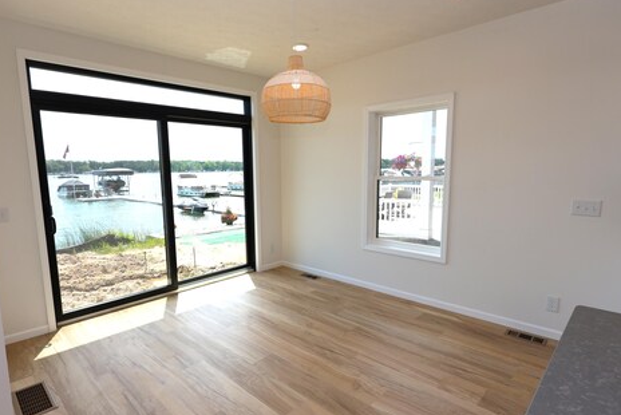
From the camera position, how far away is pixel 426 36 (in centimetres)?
344

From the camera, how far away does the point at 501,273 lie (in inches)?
129

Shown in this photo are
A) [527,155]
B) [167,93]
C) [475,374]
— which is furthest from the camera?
[167,93]

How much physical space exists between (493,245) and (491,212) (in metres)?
0.32

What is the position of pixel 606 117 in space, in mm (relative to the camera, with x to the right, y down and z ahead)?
(2220, -677, 2722)

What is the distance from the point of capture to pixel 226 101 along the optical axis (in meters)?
4.42

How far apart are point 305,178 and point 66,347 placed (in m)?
3.27

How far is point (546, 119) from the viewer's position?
296cm

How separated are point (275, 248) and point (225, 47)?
282 centimetres

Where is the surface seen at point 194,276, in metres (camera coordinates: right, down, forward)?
(-1.51, 0.90, 4.30)

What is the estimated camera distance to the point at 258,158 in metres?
4.72

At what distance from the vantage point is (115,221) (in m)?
3.48

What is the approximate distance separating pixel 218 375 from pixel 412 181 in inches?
110

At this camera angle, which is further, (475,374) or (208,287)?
(208,287)

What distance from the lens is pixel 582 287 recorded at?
2901 mm

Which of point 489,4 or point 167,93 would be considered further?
point 167,93

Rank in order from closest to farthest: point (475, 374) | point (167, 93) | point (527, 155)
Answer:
point (475, 374), point (527, 155), point (167, 93)

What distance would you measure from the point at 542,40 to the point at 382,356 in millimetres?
2875

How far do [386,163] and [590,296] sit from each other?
224cm

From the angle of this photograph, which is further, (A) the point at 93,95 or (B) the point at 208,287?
(B) the point at 208,287

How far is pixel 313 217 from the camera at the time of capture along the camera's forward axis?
477 centimetres

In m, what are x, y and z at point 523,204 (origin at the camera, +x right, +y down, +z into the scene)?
(1.86, -0.02, 3.12)

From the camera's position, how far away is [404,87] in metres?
3.71
